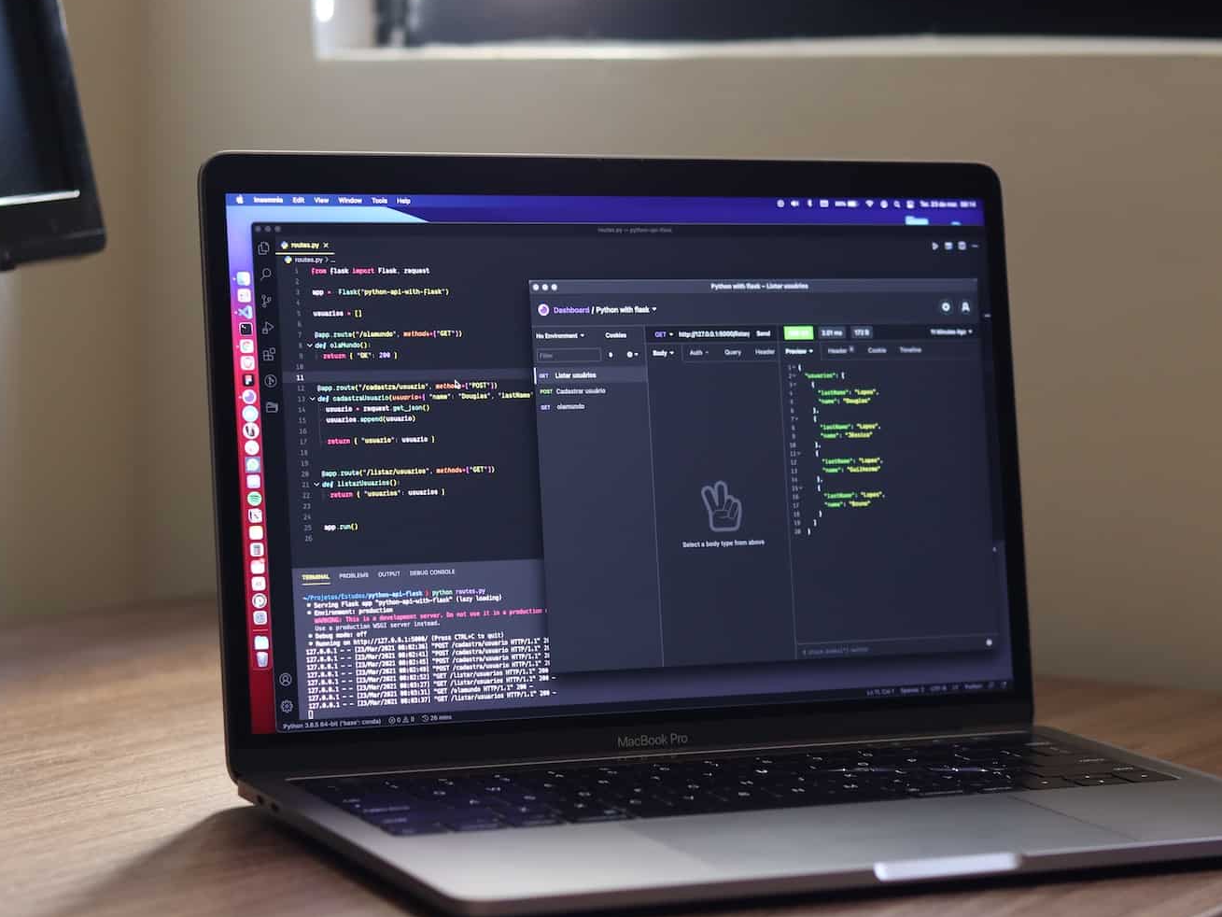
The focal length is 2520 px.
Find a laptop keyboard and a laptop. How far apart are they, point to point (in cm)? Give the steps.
Laptop keyboard: pixel (713, 786), depth ≈ 79.8 cm
Laptop: pixel (648, 539), depth ≈ 86.1 cm
Gap across the image ≈ 8.0 cm
Depth gap = 86.1 − 79.8 = 6.3 cm
Total distance = √(gap across the image² + depth gap²) = √(8.0² + 6.3²) = 10.2 cm
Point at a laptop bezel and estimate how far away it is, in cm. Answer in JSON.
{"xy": [582, 726], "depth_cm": 84.4}
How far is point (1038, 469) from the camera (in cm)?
110.4
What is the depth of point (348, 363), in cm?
84.0
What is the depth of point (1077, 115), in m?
1.079
